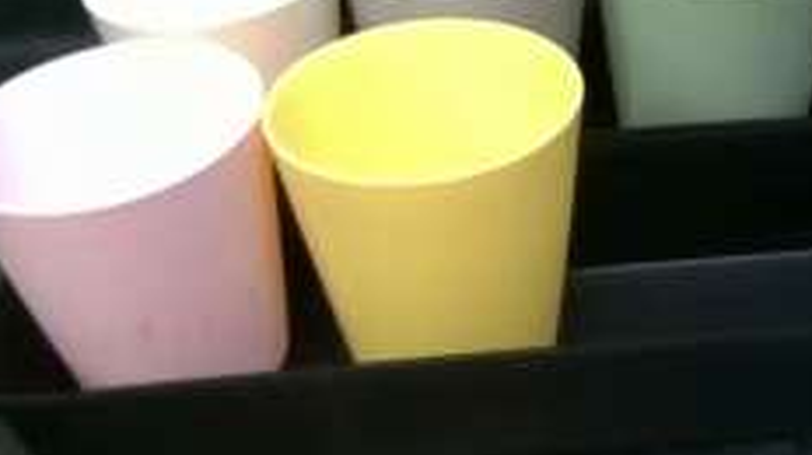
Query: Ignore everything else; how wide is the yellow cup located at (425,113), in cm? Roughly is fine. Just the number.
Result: 6
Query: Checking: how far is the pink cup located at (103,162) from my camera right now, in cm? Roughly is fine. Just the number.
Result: 30
